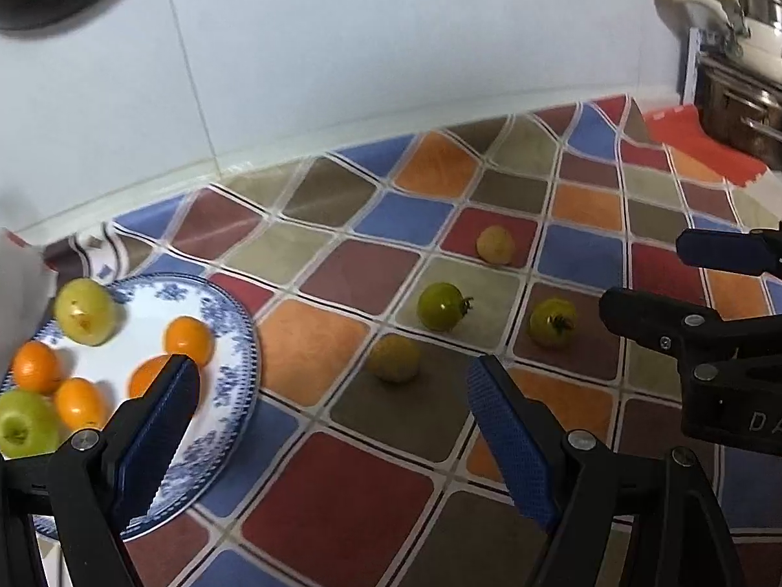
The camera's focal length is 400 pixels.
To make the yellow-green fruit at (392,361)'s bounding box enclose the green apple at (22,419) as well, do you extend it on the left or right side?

Left.

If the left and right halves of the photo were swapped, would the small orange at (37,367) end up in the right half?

Yes.

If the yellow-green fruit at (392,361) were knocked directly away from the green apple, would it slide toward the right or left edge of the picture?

Right.

